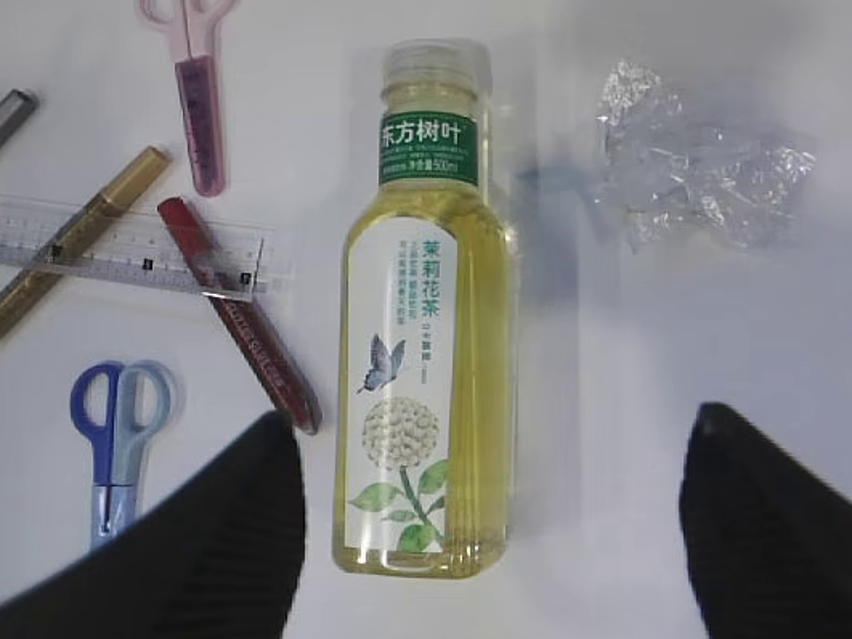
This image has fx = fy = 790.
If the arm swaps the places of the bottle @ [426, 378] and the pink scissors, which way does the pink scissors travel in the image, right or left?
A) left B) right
B
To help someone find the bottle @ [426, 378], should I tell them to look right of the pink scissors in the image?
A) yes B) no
A
